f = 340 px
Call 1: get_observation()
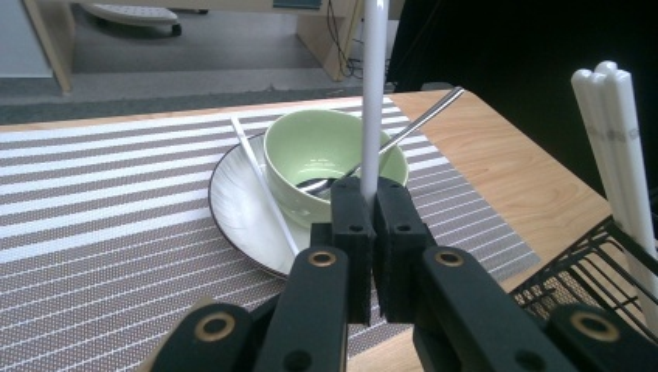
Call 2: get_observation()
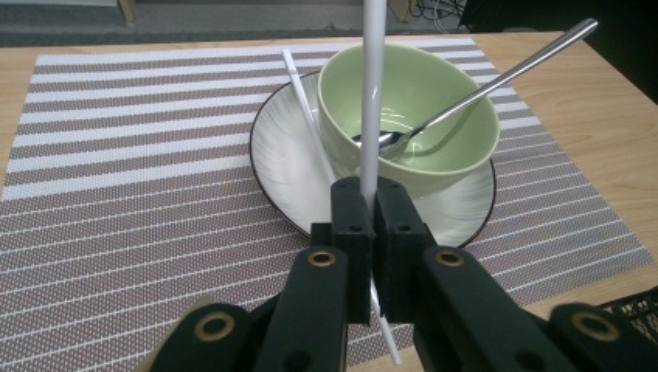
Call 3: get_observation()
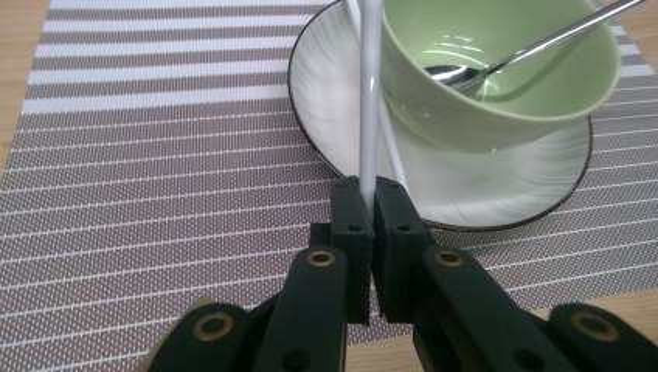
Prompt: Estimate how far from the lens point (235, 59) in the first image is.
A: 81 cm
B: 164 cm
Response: B

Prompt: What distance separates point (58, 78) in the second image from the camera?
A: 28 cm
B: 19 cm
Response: A

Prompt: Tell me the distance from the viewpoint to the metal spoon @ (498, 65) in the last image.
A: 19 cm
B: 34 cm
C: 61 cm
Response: A

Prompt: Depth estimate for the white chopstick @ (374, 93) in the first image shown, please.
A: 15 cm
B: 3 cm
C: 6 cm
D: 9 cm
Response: D

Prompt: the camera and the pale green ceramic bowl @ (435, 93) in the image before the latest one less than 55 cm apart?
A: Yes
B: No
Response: A

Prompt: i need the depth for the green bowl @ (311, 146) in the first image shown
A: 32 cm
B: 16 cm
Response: A

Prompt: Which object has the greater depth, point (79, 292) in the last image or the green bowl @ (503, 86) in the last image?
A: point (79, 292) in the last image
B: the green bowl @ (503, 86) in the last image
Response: B

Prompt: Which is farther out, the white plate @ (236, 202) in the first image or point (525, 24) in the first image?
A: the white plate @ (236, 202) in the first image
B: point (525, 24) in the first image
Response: B

